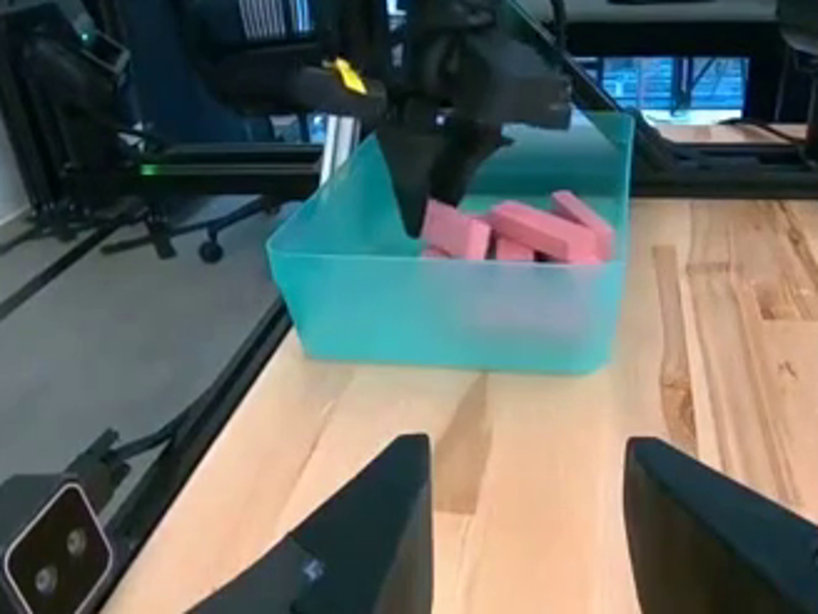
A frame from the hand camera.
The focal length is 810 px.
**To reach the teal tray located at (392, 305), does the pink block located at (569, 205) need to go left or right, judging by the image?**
Left.

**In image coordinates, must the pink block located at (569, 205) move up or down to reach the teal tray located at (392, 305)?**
Down.

